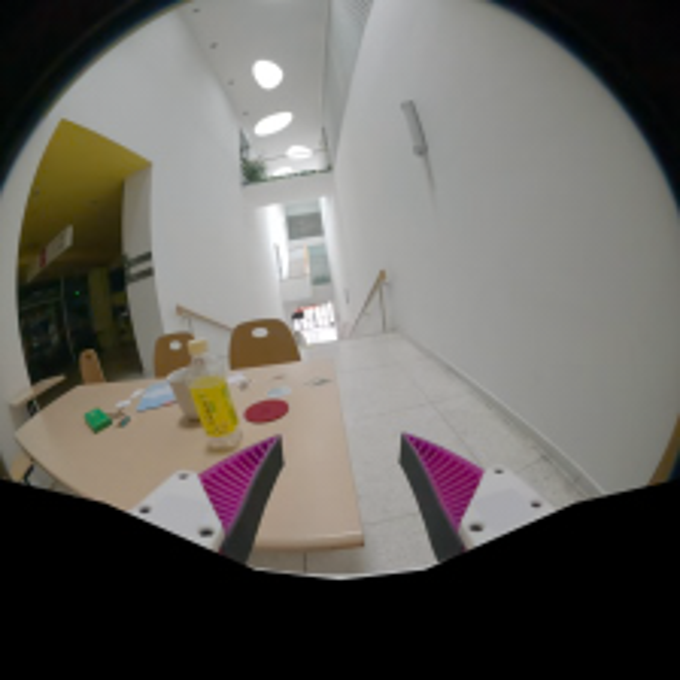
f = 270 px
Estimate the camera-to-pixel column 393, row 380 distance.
It's roughly 8.0 feet from the lens.
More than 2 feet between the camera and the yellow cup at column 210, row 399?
No.
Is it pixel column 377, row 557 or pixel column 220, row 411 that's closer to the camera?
Pixel column 220, row 411 is nearer.
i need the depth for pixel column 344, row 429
Maybe 1.3 feet.
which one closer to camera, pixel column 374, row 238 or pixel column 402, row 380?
Pixel column 402, row 380.
